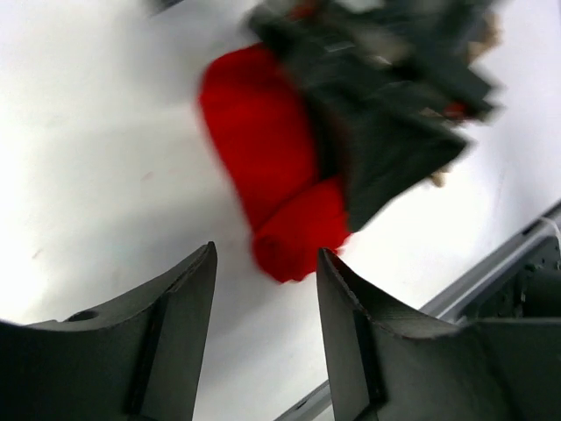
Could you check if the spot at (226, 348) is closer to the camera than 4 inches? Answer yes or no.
no
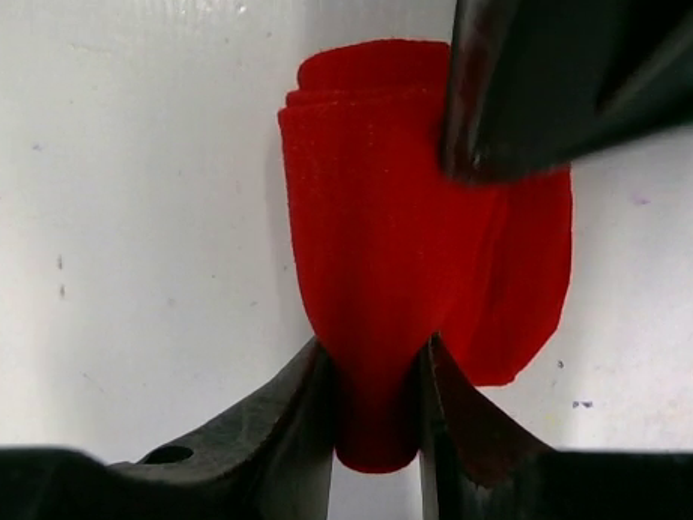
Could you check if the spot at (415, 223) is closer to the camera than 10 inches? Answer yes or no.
yes
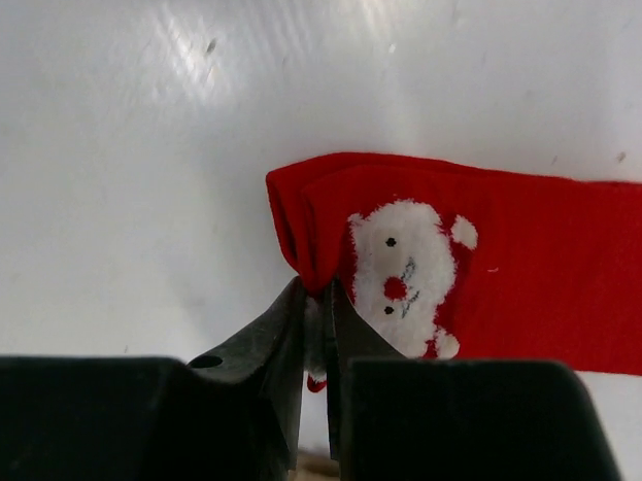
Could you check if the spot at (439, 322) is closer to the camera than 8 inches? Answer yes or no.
yes
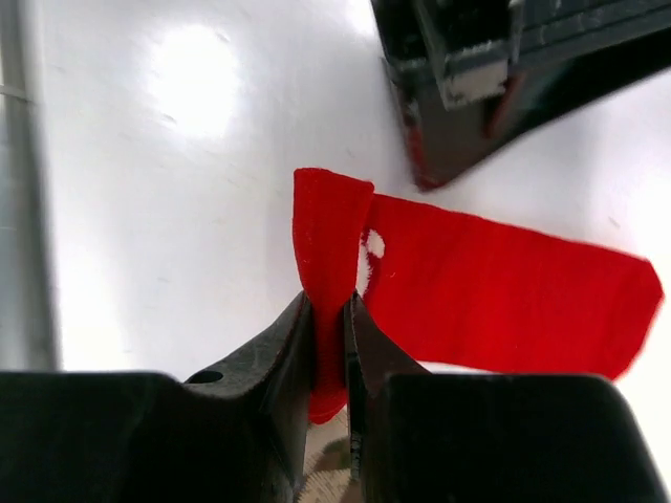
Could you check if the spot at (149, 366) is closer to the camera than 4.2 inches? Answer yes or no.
no
